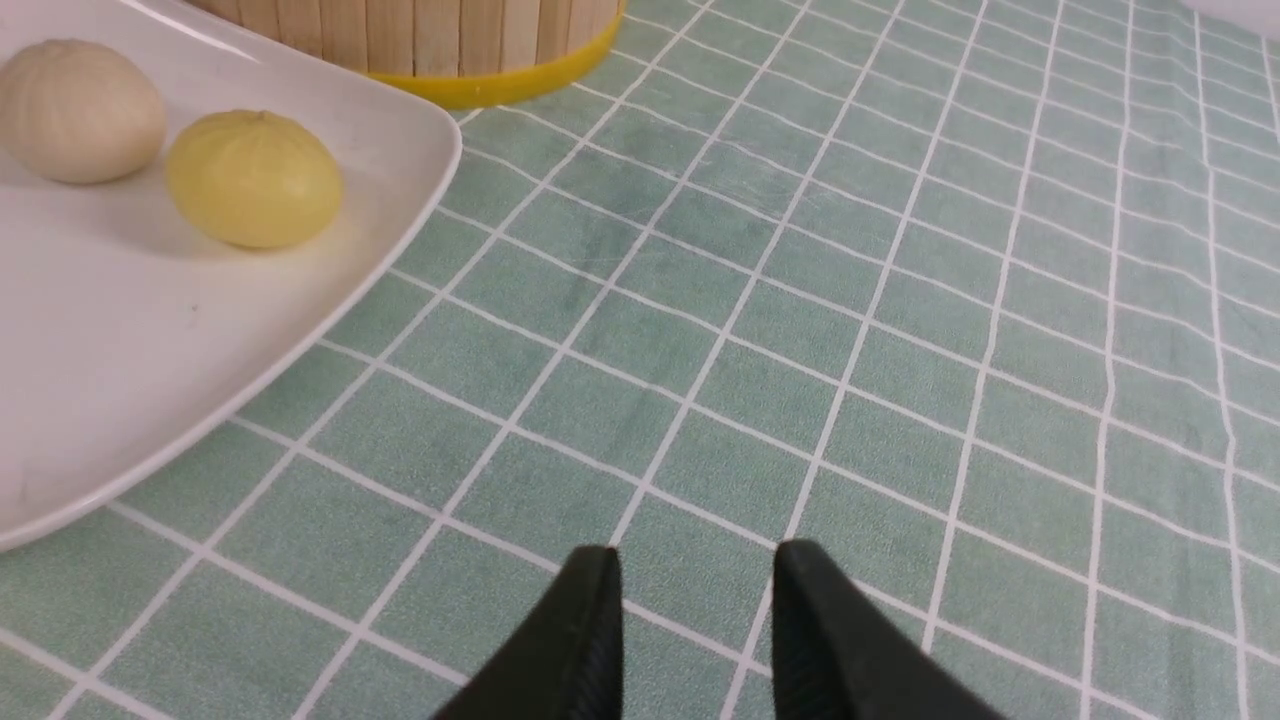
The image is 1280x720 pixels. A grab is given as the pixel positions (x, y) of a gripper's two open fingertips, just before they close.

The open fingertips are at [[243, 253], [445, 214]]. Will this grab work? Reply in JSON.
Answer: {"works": false, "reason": "slips"}

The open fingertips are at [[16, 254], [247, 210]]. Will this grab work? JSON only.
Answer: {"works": false, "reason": "finger_hits_object"}

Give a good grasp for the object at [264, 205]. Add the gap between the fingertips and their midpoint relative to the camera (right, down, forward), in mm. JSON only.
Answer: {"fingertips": [[115, 220], [391, 187]], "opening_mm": 89, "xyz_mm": [-139, -60, 317]}

